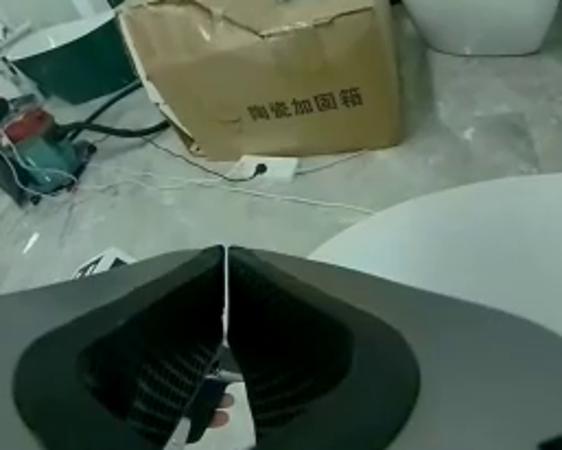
Q1. Is the spot at pixel <246, 195> nearer to the point the photo was taken from than the spot at pixel <213, 88>? Write 1 for yes and 0 for no.
A1. 0

Q2. How much distance separates the camera from the spot at pixel <427, 114>? Use a full sentence.
A2. The spot at pixel <427, 114> is at a depth of 102.7 cm.

Q3. Distance between the spot at pixel <246, 195> and the brown cardboard box near <274, 64> please
Use a full sentence.
A3. From the spot at pixel <246, 195> to the brown cardboard box near <274, 64> it is 45.3 cm.

Q4. Which is farther out, the spot at pixel <36, 1> or the spot at pixel <361, 64>? Use a full sentence.
A4. Between the spot at pixel <36, 1> and the spot at pixel <361, 64>, the more distant from the lens is the spot at pixel <36, 1>.

Q5. For the brown cardboard box near <274, 64> and the spot at pixel <477, 38>, which is farther from the camera? Use a full sentence.
A5. Of the two, the brown cardboard box near <274, 64> and the spot at pixel <477, 38>, the farther is the spot at pixel <477, 38>.

